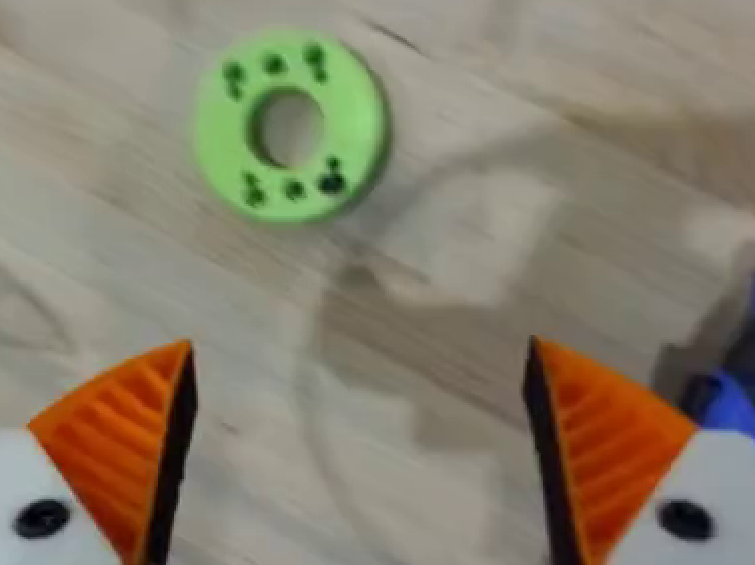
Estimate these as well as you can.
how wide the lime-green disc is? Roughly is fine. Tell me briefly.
Measured across, the lime-green disc comes to 4 inches.
